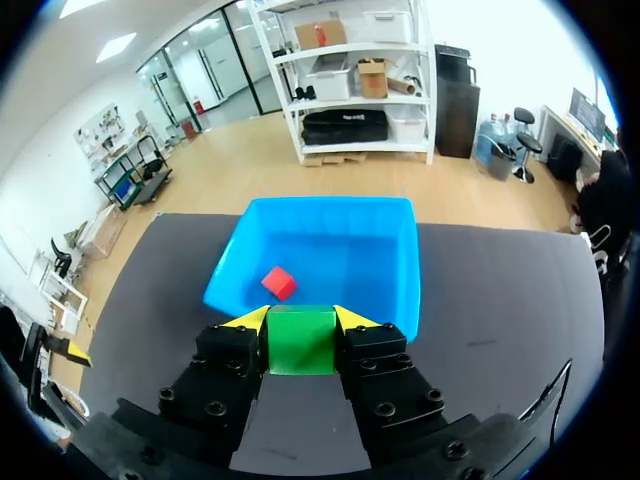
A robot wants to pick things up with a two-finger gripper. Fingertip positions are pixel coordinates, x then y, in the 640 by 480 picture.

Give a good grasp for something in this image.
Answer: [[263, 301], [301, 273]]

